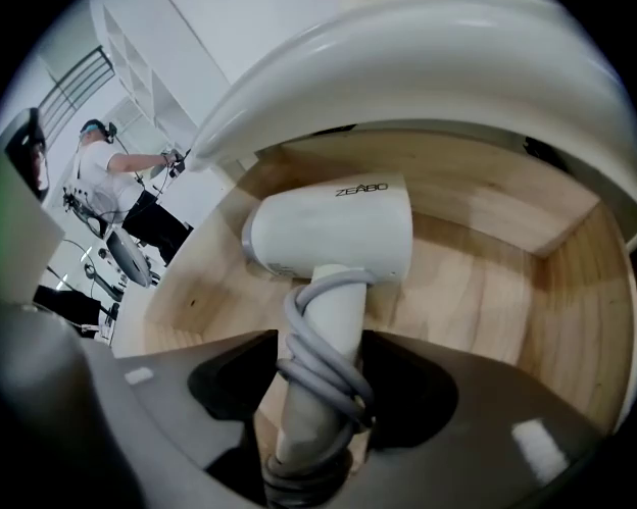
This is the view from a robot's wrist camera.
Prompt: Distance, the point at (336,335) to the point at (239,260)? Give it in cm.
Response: 15.8 cm.

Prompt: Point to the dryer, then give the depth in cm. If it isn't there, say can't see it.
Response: (333,235), 9.4 cm

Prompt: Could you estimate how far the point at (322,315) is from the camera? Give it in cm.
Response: 8.1 cm.

